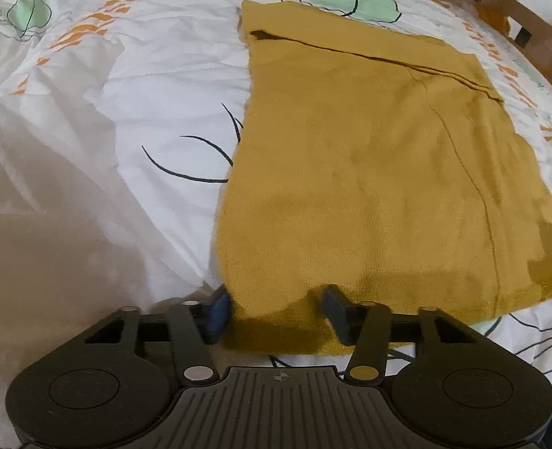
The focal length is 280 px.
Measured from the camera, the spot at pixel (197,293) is 5 in away.
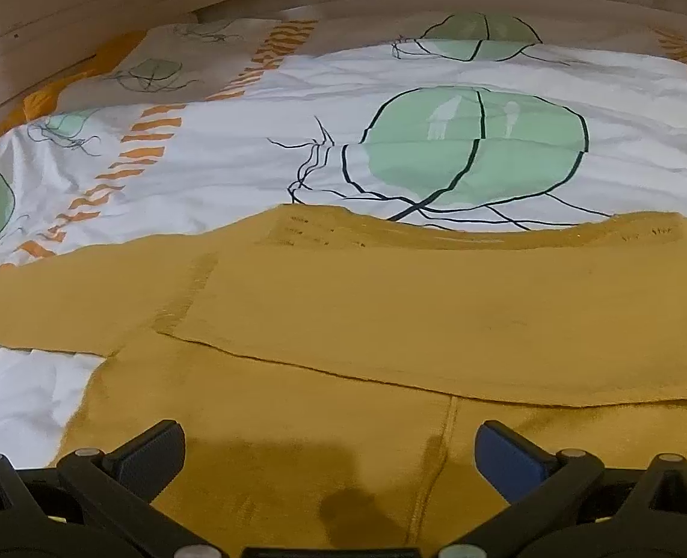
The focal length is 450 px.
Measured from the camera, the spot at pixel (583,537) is 2 in away.
